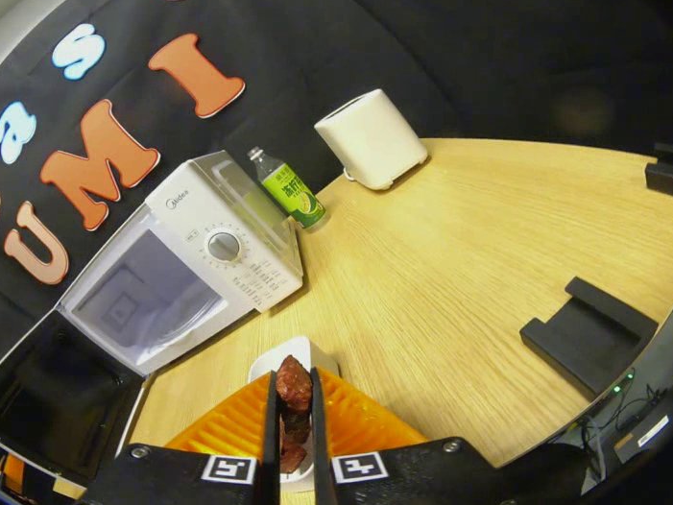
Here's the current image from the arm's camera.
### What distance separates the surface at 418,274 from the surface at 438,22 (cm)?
73.6 centimetres

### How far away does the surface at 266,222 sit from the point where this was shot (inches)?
17.5 inches

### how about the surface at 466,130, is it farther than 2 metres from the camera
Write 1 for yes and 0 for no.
0

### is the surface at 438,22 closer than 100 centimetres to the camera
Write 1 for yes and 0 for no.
1

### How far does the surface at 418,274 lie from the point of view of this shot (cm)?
32.3 centimetres

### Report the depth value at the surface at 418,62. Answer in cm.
70.3 centimetres

